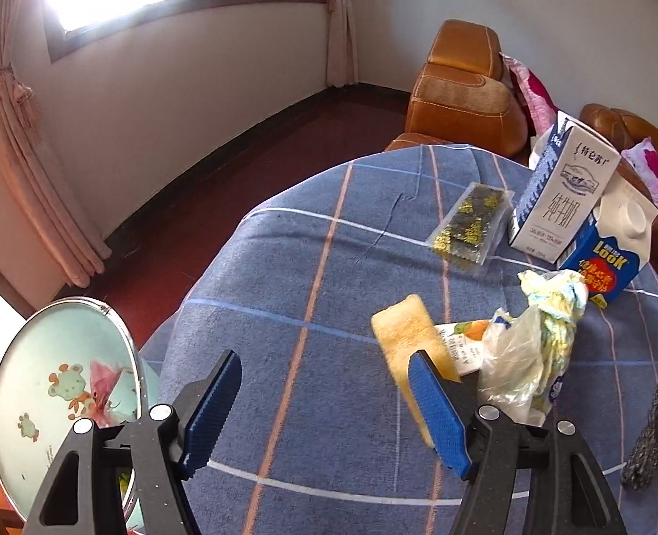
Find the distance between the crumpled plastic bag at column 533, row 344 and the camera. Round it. approx. 12 centimetres
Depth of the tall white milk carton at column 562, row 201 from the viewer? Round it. approx. 18 centimetres
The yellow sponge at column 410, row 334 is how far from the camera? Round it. approx. 15 centimetres
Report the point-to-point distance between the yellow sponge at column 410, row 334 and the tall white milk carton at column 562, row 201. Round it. approx. 18 centimetres
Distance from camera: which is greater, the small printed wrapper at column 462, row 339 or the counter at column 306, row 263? the counter
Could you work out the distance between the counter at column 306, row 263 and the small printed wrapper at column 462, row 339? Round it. approx. 11 centimetres
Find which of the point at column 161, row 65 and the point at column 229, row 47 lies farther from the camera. the point at column 229, row 47
